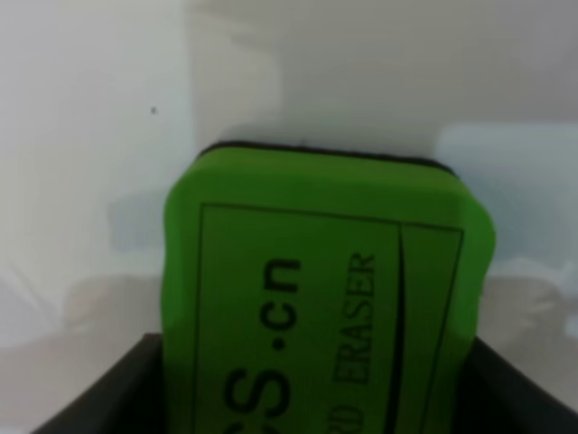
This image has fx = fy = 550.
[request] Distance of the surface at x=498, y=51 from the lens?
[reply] 10.7 cm
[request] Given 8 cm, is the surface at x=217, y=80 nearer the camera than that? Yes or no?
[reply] No
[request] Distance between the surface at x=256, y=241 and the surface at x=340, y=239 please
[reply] 1.5 cm
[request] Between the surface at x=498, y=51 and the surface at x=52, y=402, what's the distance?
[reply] 13.7 cm
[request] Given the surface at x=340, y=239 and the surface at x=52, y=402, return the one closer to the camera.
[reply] The surface at x=340, y=239
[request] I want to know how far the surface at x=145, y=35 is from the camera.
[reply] 10.7 cm
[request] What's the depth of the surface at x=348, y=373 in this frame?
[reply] 10.2 cm
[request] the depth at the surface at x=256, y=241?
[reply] 9.6 cm
